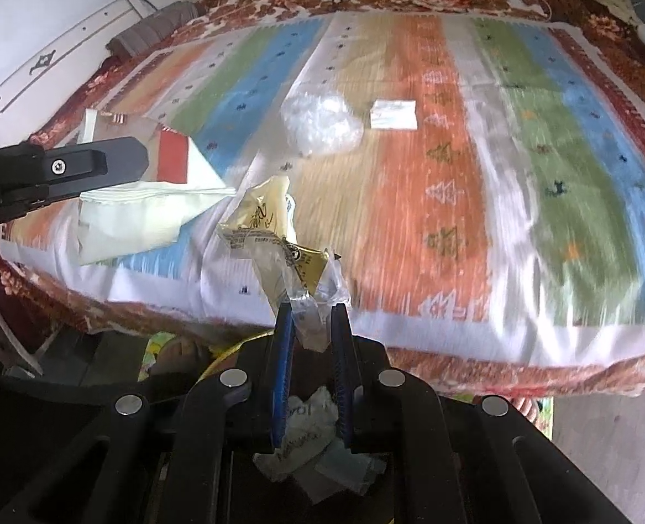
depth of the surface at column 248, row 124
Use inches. ~19.7 inches
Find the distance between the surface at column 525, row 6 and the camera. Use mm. ~656 millimeters
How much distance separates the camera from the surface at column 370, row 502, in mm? ~373 millimeters
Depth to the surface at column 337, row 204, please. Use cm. ~35.8 centimeters
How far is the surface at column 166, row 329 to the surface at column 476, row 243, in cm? ~46.2 centimeters
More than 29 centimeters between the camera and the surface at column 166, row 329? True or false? true
